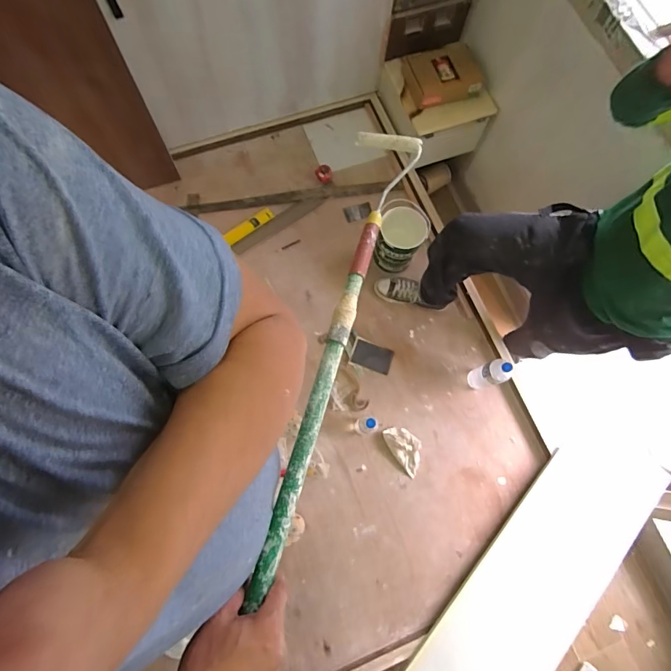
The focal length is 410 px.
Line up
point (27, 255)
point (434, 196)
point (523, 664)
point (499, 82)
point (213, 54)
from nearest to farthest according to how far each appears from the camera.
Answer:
point (27, 255)
point (523, 664)
point (213, 54)
point (499, 82)
point (434, 196)

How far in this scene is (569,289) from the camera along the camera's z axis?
1.127 metres

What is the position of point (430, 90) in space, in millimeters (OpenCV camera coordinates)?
(376, -973, 1617)

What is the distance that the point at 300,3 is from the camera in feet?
4.142

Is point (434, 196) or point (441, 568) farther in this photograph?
point (434, 196)

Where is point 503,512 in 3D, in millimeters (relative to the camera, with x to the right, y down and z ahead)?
(584, 615, 1416)

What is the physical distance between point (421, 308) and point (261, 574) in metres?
1.299

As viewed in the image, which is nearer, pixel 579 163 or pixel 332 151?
pixel 579 163

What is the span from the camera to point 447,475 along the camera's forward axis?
1417 millimetres

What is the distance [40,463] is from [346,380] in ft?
4.470

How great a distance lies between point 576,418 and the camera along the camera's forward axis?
5.468 ft

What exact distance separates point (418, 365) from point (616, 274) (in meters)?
0.735

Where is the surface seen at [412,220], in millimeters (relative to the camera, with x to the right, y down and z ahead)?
(289, -435, 1538)

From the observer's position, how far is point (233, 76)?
1.447m

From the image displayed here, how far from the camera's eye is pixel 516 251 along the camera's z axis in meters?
1.070

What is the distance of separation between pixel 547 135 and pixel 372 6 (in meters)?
0.775

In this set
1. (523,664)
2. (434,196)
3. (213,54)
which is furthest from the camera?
(434,196)

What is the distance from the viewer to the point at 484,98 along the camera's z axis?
157.7 cm

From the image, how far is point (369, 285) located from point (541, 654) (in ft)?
4.406

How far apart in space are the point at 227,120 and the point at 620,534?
211.8cm

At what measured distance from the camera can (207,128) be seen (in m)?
1.642

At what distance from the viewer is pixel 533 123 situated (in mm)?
1558

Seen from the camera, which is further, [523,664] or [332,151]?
[332,151]
